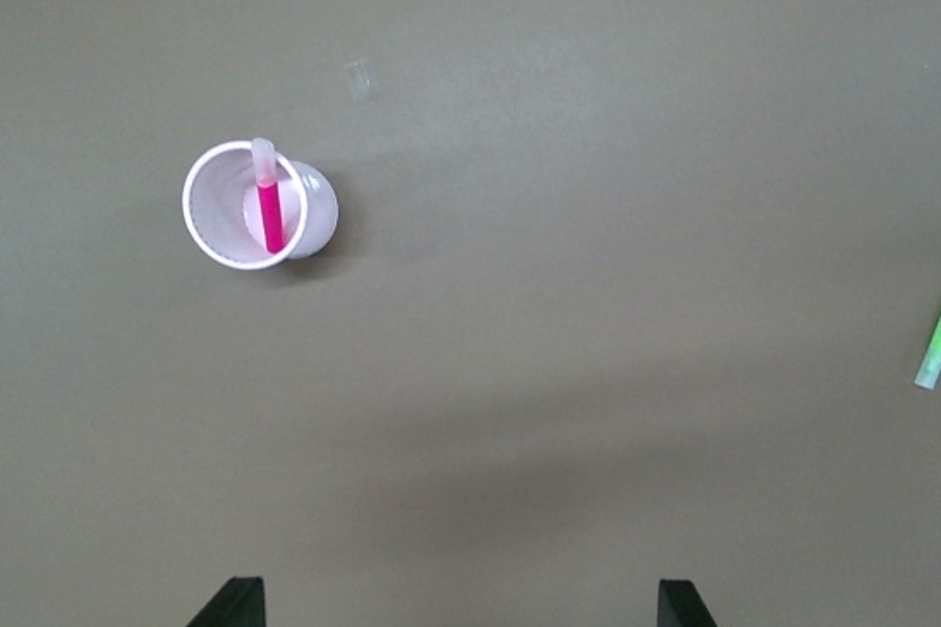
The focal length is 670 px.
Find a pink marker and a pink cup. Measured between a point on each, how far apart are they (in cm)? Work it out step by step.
Pink marker: at (273, 212), depth ≈ 51.1 cm
Pink cup: at (213, 215), depth ≈ 51.4 cm
Difference across the image ≈ 4.8 cm
Depth difference = 51.4 − 51.1 = 0.3 cm
Distance = √(difference across the image² + depth difference²) = √(4.8² + 0.3²) = 4.8 cm
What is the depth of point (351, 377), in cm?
59.4
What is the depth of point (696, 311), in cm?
57.8
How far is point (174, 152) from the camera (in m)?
0.562
